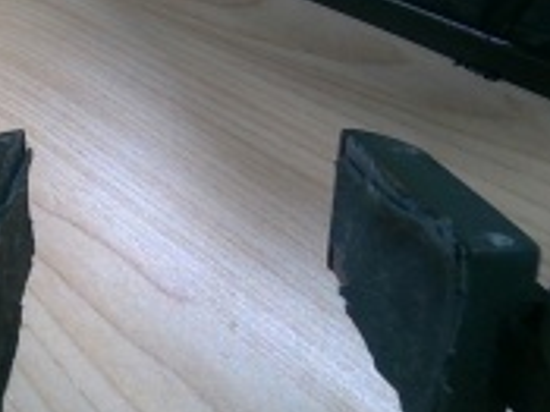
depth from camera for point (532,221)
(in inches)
7.1

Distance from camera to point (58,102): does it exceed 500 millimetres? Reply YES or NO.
NO

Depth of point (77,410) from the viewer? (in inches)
6.6

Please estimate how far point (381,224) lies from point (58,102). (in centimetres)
15.2

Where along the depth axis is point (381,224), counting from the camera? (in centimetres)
9.1

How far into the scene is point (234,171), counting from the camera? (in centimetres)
19.5

